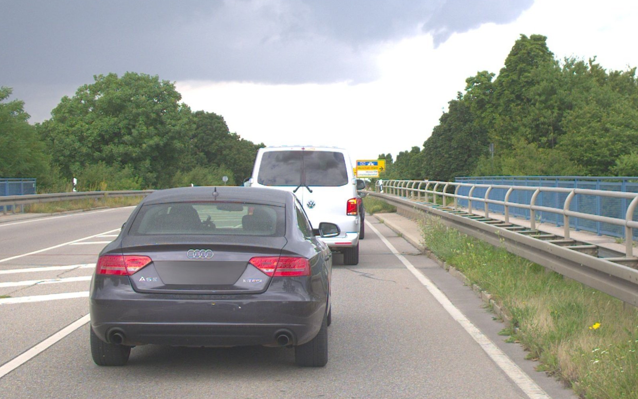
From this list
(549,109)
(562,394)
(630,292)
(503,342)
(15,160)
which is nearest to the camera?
(562,394)

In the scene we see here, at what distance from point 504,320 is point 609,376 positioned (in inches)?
224

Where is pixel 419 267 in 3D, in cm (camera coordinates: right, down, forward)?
(163, 109, 2186)

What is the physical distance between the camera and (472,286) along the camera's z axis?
18.5 meters

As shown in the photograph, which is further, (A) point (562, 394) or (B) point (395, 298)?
(B) point (395, 298)

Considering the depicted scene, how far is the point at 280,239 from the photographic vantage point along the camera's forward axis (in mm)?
10035

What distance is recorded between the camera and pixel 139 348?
32.3 feet

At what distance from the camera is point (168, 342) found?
9720mm

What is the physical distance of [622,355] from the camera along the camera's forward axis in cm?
948

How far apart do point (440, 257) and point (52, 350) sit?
1384cm

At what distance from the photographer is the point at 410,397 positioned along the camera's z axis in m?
9.31

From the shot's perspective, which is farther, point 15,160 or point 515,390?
point 15,160

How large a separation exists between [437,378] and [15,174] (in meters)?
43.4

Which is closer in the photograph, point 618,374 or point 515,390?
point 618,374

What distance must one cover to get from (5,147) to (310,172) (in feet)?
108

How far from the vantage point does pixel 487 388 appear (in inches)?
381

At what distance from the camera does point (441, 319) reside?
1420 centimetres

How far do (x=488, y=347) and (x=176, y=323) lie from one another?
3.50 metres

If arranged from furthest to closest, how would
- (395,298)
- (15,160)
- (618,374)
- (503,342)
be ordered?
1. (15,160)
2. (395,298)
3. (503,342)
4. (618,374)

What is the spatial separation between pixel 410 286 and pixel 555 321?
253 inches

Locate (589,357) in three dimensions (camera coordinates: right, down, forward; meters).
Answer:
(1.94, 1.12, 9.76)

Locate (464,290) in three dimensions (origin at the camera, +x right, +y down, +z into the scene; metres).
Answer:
(1.92, 1.19, 17.84)

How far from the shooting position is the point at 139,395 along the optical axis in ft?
30.9
